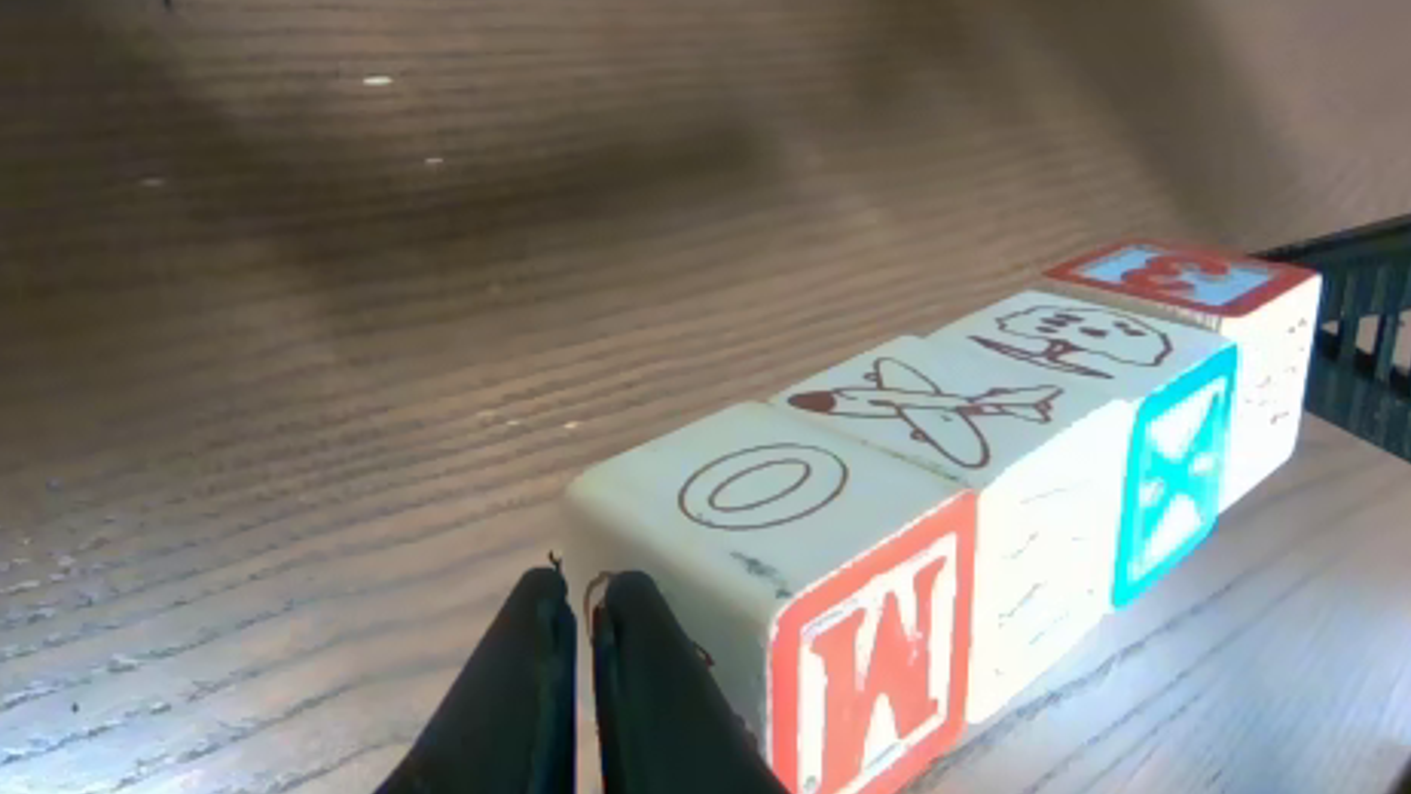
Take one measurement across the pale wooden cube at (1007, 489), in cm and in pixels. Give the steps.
True size ≈ 4.1 cm
Endpoints: (917, 340), (1091, 627)
Apparent size = sqrt((1091 - 917)^2 + (627 - 340)^2) = 336 px
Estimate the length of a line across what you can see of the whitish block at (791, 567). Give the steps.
True size ≈ 4.3 cm
Endpoints: (648, 445), (960, 711)
Apparent size = sqrt((960 - 648)^2 + (711 - 445)^2) = 410 px
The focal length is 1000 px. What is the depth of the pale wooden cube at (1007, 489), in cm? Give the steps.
Distance = focal length * true size / apparent size = 1000 * 4.1 / 336 = 12.2 cm
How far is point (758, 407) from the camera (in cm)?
11.8
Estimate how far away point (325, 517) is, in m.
0.169
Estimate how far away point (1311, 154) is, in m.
0.456
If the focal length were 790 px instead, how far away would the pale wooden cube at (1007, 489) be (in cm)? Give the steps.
Distance = focal length * true size / apparent size = 790 * 4.1 / 336 = 9.6 cm
